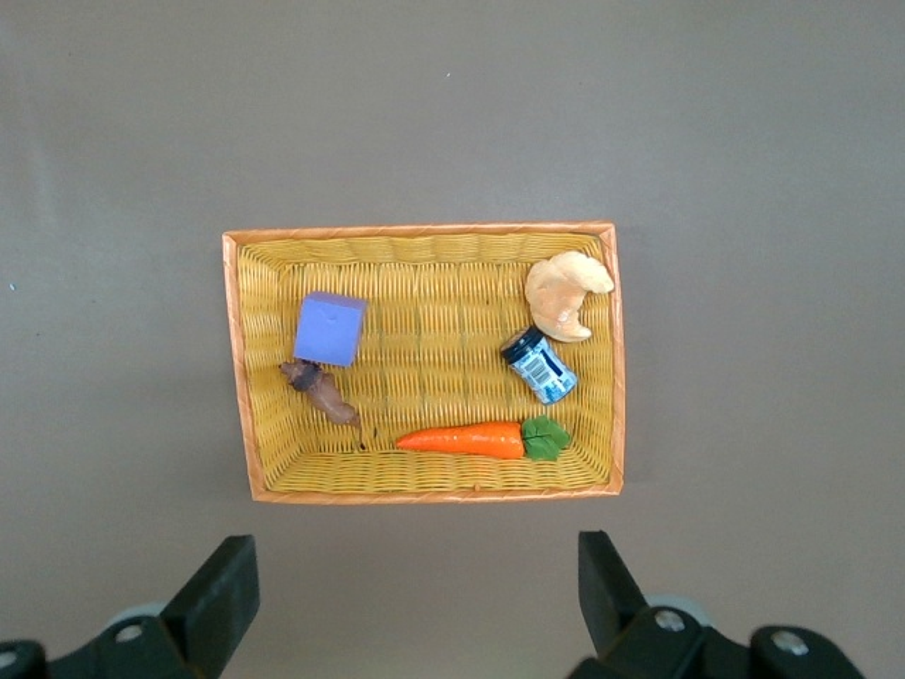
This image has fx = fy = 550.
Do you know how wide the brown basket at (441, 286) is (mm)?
396 mm
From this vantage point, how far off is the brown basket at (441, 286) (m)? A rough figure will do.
0.61 m
